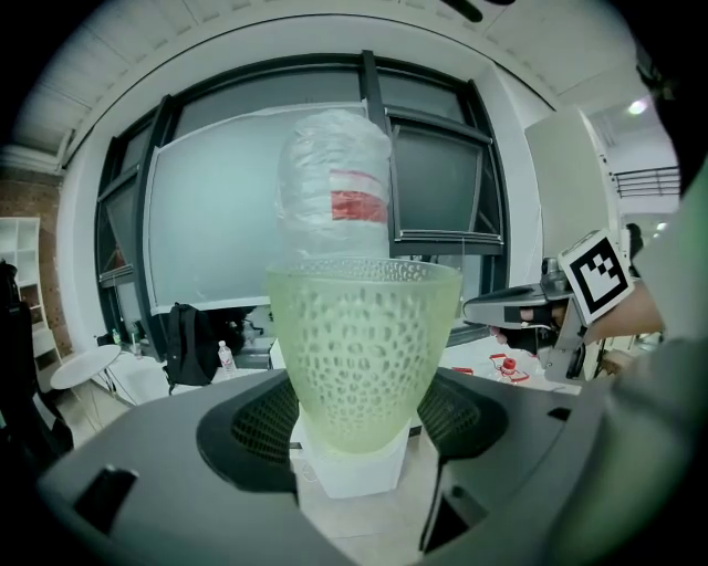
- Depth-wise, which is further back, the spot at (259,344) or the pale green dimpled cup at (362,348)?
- the spot at (259,344)
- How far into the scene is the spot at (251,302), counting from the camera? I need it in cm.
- 87.3 cm
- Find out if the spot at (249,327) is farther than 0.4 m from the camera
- yes
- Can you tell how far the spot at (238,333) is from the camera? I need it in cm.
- 98.2 cm
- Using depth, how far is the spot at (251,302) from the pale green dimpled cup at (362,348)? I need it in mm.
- 1028 mm
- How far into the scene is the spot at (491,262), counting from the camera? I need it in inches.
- 42.4 in
